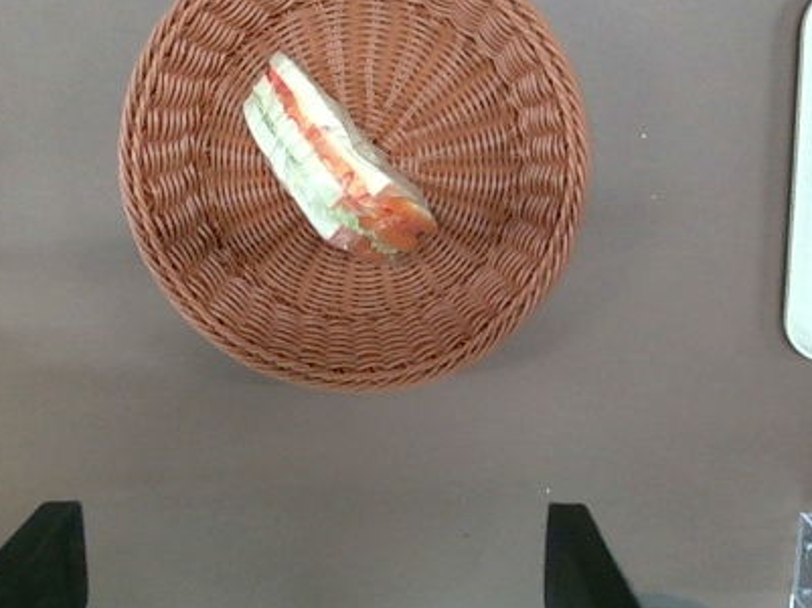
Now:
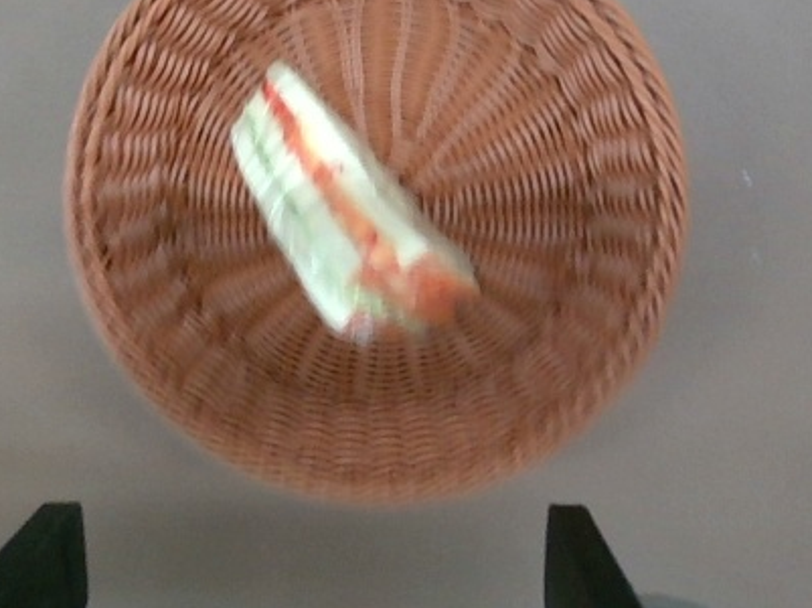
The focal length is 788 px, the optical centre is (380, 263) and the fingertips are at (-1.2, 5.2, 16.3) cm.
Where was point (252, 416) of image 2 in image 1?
[263, 328]
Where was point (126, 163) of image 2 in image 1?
[164, 131]
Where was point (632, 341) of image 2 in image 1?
[551, 259]
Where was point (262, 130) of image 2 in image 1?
[267, 103]
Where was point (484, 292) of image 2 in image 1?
[440, 227]
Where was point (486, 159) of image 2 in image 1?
[440, 123]
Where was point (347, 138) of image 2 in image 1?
[331, 106]
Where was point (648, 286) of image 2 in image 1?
[562, 217]
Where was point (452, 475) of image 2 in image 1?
[418, 367]
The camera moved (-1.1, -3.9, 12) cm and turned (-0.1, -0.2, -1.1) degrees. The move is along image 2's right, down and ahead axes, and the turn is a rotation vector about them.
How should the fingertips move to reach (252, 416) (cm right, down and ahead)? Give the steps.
Same point in image 1: (263, 328)
Lens distortion: small
Corrected for the turn = (263, 328) rotated by (0.1, 0.2, 1.1) degrees = (265, 324)
Shift in y = 324 - 416 = -92 px
Pixels from centre = 324 - 263 = 61 px
Depth = (focal length · move down - pixels from centre · move ahead) / shift = (788 · (-3.9) - 61 · 12) / (-92) = (-3073.2 - 732) / (-92) = -3805.2 / (-92) = 41.4 cm
Right of the camera = (x - centre x) · depth / focal length = (252 - 380) · 41.4 / 788 = -6.7 cm
Down from the camera = (y - centre y) · depth / focal length = (416 - 263) · 41.4 / 788 = 8.0 cm
Offset = (right, down, depth) - fingertips = (-6.7, 8.0, 41.4) - (-1.2, 5.2, 16.3) = (-5.5, 2.8, 25.1) cm
Is that point where the fingertips would close? no
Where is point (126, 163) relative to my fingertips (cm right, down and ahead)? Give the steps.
Same point in image 1: (164, 131)
Lens distortion: small
Corrected for the turn = (164, 131) rotated by (0.1, 0.2, 1.1) degrees = (169, 126)
Shift in x = 169 - 126 = 43 px
Pixels from centre = 169 - 380 = -211 px
Depth = (focal length · move right - pixels from centre · move ahead) / shift = (788 · (-1.1) - (-211) · 12) / 43 = (-866.8 - (-2532)) / 43 = 1665.2 / 43 = 38.7 cm
Right of the camera = (x - centre x) · depth / focal length = (126 - 380) · 38.7 / 788 = -12.5 cm
Down from the camera = (y - centre y) · depth / focal length = (163 - 263) · 38.7 / 788 = -4.9 cm
Offset = (right, down, depth) - fingertips = (-12.5, -4.9, 38.7) - (-1.2, 5.2, 16.3) = (-11.3, -10.1, 22.4) cm
Is that point where the fingertips would close? no
